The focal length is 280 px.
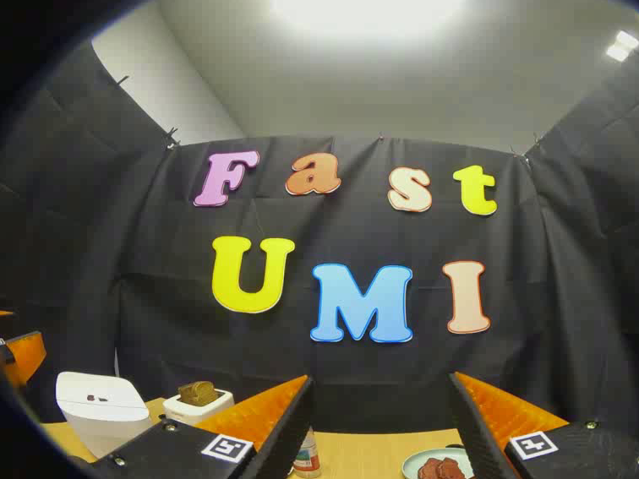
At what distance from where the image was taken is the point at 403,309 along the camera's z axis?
859 millimetres

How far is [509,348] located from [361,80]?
2.581m

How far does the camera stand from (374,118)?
2.559 metres

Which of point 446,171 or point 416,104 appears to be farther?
point 416,104

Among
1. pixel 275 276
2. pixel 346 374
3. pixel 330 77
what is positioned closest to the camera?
pixel 346 374

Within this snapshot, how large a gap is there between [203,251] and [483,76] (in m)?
2.454

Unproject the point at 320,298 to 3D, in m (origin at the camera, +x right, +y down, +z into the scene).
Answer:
(0.001, 0.230, 0.918)

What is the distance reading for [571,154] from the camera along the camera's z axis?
697 millimetres

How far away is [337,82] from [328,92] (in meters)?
0.169

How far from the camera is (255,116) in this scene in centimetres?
267.9

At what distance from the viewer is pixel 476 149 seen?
1146mm

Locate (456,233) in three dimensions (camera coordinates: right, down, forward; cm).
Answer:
(52.5, -3.4, 95.2)

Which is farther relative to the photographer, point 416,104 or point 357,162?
point 416,104

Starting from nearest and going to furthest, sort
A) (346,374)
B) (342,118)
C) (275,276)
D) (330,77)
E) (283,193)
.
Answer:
(346,374) → (275,276) → (283,193) → (330,77) → (342,118)

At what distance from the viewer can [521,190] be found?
0.979 metres

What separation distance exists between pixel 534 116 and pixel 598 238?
216.1 cm

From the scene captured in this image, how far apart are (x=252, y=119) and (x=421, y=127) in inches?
72.34

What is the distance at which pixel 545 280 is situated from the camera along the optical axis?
2.422ft

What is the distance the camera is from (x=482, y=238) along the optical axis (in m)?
0.927

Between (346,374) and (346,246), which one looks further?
(346,246)

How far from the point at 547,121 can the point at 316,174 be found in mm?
2475

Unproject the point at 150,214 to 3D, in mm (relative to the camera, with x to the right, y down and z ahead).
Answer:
(-812, -153, 1089)

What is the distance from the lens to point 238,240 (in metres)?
1.031
